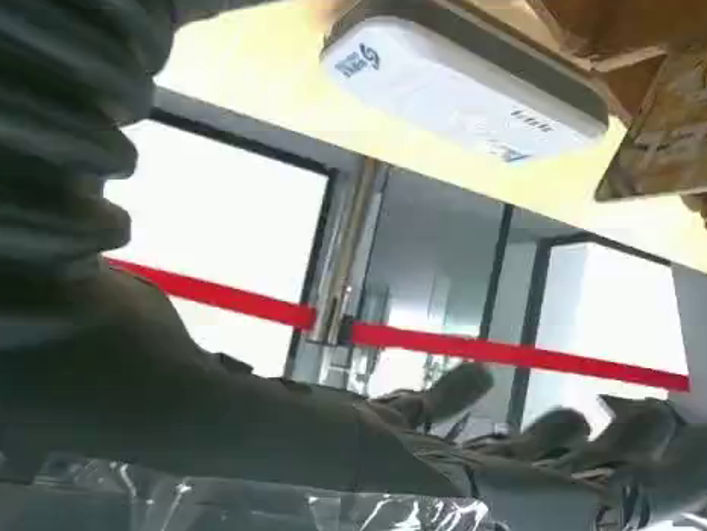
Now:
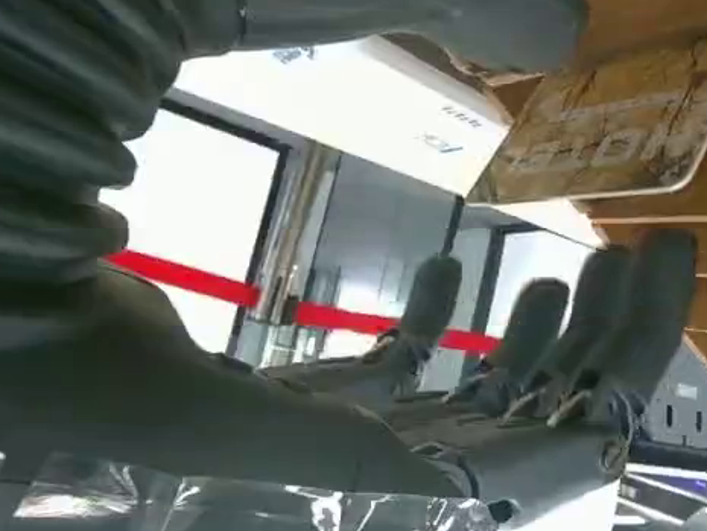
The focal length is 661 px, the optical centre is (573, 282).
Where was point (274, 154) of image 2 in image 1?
[322, 178]
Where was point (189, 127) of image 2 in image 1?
[232, 154]
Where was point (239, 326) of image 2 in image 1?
[295, 348]
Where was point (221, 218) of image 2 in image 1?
[274, 243]
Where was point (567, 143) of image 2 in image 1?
out of view
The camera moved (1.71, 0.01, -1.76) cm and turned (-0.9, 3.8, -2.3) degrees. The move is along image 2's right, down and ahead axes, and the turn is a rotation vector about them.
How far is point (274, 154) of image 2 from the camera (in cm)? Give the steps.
Same point in image 1: (322, 178)
Lens distortion: small
Corrected for the turn = (322, 178) rotated by (0.9, -3.8, 2.3) degrees = (274, 153)
Disparity in y = 153 − 154 = -1 px, too small to triangulate
Estimated depth ≈ 338.6 cm
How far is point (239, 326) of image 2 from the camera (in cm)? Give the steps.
Same point in image 1: (295, 348)
Lens distortion: small
Corrected for the turn = (295, 348) rotated by (0.9, -3.8, 2.3) degrees = (240, 327)
Disparity in x = 240 − 239 = 1 px, too small to triangulate
Estimated depth ≈ 309.5 cm
